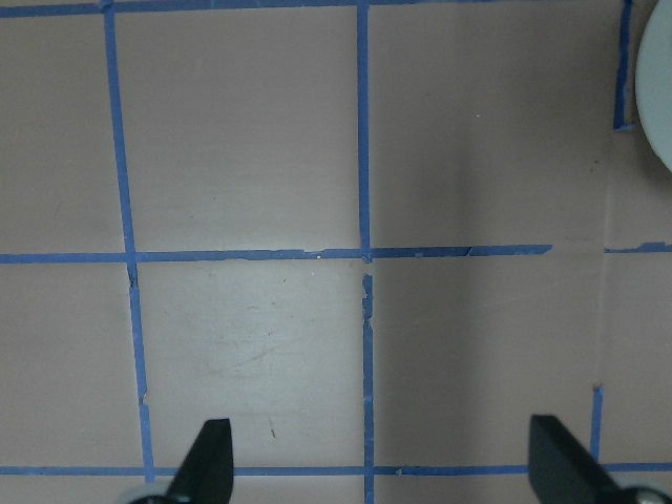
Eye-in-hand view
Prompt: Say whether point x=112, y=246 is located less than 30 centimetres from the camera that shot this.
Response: no

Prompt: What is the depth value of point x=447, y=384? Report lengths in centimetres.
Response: 50.3 centimetres

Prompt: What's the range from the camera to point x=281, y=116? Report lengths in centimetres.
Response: 46.1 centimetres

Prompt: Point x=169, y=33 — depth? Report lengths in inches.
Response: 17.7 inches

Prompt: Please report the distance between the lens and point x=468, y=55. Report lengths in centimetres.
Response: 44.9 centimetres

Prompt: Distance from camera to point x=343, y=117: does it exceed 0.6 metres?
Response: no

